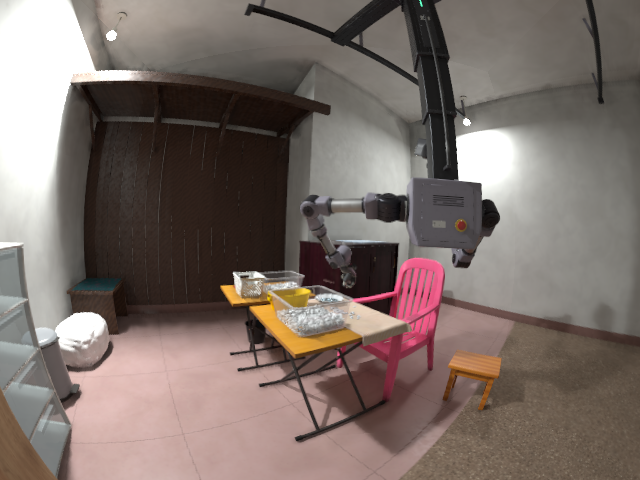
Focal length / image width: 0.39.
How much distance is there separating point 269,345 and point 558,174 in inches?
130.94

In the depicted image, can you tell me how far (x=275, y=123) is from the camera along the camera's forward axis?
2.51 m

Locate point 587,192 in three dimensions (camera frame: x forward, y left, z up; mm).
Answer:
(1423, -2703, 480)

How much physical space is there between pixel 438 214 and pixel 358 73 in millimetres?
2290

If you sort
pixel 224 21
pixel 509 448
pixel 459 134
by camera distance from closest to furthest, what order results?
pixel 509 448
pixel 224 21
pixel 459 134

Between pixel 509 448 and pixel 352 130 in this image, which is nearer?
pixel 509 448

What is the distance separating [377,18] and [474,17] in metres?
0.87

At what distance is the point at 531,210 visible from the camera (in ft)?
6.66

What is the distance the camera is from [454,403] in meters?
1.06

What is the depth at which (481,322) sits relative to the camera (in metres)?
2.25

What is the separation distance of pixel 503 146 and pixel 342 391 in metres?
3.04

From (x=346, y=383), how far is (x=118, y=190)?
266.5 cm

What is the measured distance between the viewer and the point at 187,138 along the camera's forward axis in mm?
2243

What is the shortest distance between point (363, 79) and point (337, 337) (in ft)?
8.91

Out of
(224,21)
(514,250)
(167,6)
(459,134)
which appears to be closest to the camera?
(167,6)

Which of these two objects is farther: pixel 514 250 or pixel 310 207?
pixel 514 250

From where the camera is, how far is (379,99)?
286.8 cm

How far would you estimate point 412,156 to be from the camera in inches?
138.24

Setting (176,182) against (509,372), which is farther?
(176,182)

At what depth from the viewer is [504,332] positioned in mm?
1905

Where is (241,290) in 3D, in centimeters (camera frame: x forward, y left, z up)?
(140.0, 46.4, -29.9)

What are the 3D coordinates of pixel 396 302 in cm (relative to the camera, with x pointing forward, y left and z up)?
(171.0, -55.6, -45.4)

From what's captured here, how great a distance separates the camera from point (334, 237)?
8.069 feet
